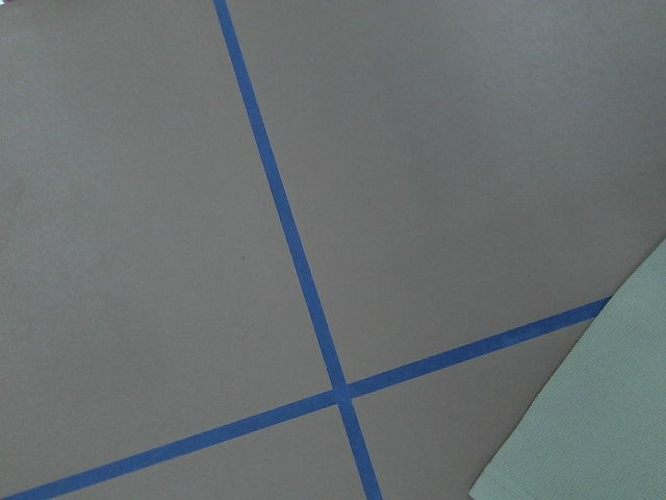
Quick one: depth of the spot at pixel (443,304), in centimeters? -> around 33.9 cm
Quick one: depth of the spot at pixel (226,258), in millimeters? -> around 355 mm
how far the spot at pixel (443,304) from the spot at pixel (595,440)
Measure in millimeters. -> around 129 mm
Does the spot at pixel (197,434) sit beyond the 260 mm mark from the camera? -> yes
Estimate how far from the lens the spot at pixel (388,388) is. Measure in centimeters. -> around 32.9 cm
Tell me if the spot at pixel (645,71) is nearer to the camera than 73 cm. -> yes
